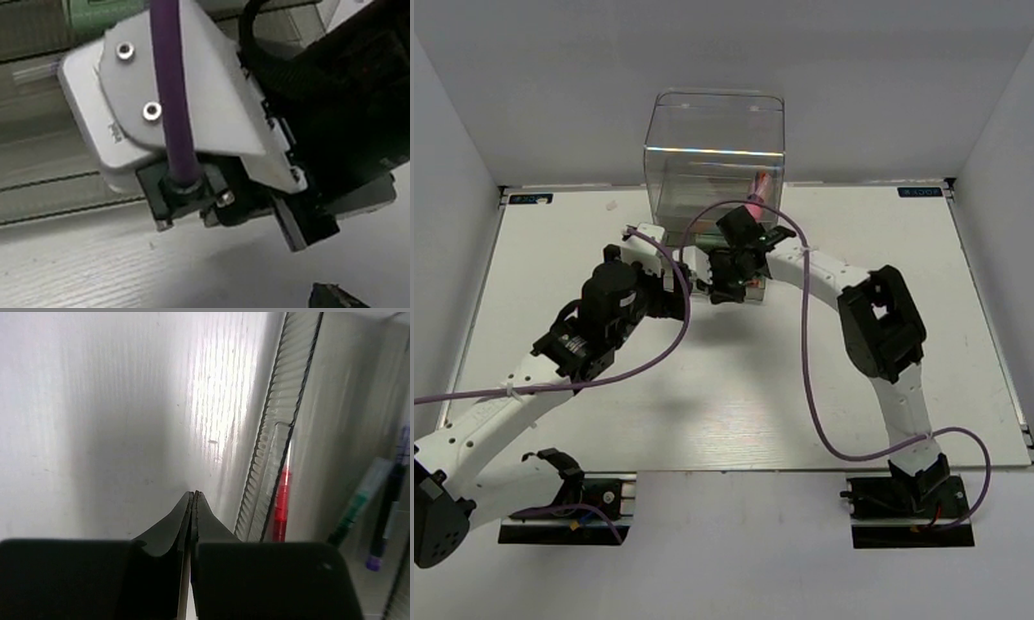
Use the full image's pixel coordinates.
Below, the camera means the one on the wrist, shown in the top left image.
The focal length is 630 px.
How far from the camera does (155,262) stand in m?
0.382

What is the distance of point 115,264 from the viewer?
37.8cm

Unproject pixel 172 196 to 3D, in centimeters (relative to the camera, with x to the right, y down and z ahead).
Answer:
(-0.9, 1.2, 17.9)

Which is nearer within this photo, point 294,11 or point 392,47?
point 392,47

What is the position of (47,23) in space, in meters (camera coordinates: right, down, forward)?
(-0.087, -0.071, 0.347)

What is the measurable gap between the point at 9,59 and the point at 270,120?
0.646ft

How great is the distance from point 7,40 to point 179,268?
0.546 ft

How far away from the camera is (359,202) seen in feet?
0.801

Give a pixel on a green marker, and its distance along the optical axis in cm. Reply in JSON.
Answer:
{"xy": [110, 2], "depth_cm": 35.0}

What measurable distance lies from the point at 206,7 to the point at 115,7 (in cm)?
5.6

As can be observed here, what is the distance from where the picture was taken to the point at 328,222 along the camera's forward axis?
221mm

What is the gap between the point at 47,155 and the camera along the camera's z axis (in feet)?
1.325

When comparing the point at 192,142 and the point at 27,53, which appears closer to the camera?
the point at 192,142

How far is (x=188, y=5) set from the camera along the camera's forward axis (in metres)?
0.190

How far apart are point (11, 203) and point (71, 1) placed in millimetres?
118

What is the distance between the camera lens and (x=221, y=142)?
178 mm

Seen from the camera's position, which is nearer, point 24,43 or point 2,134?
point 24,43

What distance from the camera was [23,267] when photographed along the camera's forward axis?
0.370m
